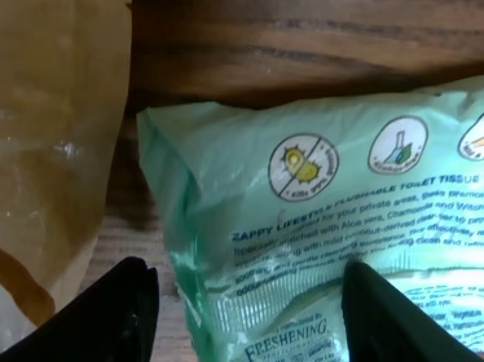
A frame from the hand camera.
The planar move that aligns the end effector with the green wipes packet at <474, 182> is 1.8 inches to the right and 1.0 inches up.
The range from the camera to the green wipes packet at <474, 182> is 3.3 inches.
